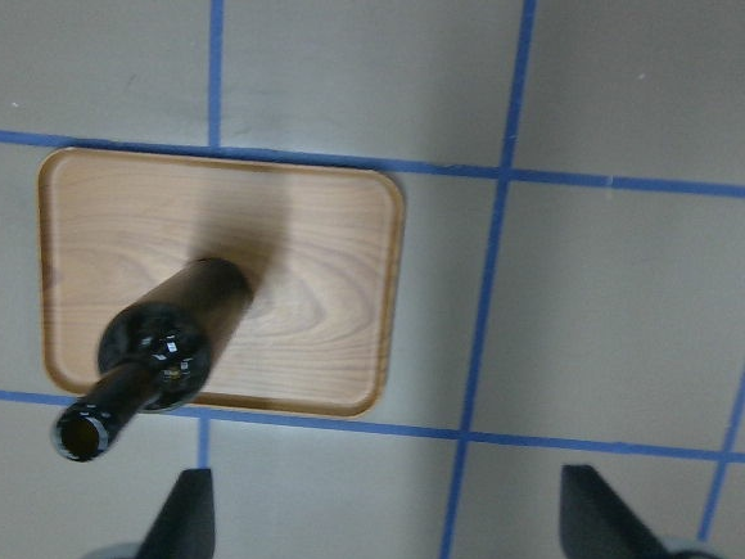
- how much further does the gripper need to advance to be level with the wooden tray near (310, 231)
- about 35.6 centimetres
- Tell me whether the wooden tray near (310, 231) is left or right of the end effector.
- left
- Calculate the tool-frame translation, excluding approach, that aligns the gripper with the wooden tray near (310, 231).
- 3.6 centimetres left; 5.2 centimetres up
